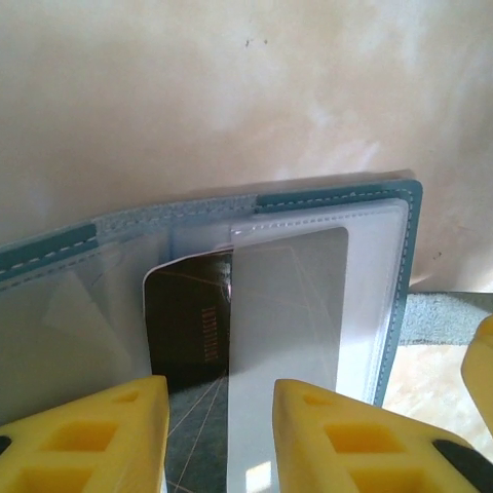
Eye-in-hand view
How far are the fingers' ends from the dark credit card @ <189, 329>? approx 1.8 cm
